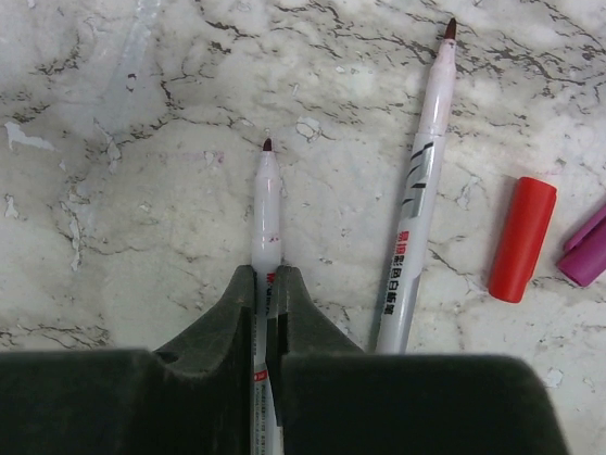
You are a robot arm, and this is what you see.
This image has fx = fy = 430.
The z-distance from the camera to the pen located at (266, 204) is 14cm.
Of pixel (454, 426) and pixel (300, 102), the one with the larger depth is pixel (300, 102).
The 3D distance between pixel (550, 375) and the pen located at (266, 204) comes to 12cm.
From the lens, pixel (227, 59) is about 14cm away.
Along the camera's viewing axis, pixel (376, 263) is 15cm out.
